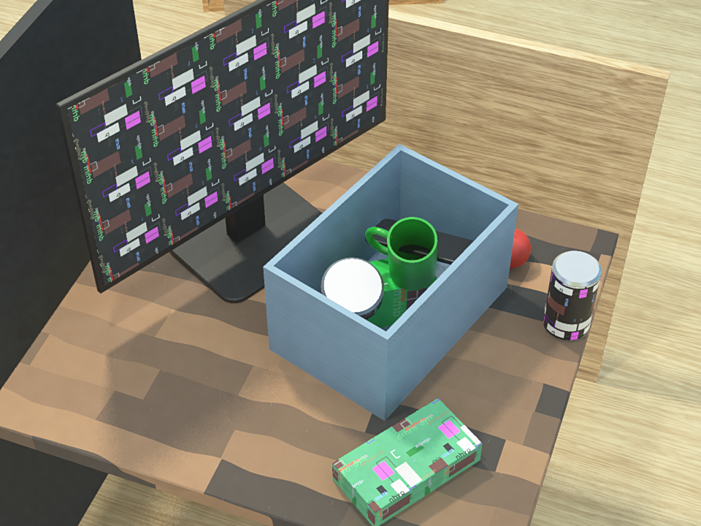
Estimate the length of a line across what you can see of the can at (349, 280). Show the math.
True span: about 8.4 cm
Edges: (328, 268), (382, 299)
Span in the image = sqrt((382 - 328)^2 + (299 - 268)^2) = 62 px
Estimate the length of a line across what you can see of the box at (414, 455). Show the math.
True span: about 17.6 cm
Edges: (349, 498), (463, 424)
Span in the image = sqrt((463 - 349)^2 + (498 - 424)^2) = 136 px
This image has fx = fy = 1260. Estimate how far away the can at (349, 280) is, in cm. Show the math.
Depth = focal length * true span / span in the image = 1260 * 8.4 / 62 = 170.7 cm
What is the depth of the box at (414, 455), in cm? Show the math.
Depth = focal length * true span / span in the image = 1260 * 17.6 / 136 = 163.1 cm
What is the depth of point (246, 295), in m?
1.81
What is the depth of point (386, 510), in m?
1.54
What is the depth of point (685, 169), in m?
2.90
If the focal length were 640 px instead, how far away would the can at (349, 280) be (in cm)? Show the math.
Depth = focal length * true span / span in the image = 640 * 8.4 / 62 = 86.7 cm
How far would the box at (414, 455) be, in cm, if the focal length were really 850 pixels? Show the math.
Depth = focal length * true span / span in the image = 850 * 17.6 / 136 = 110.0 cm
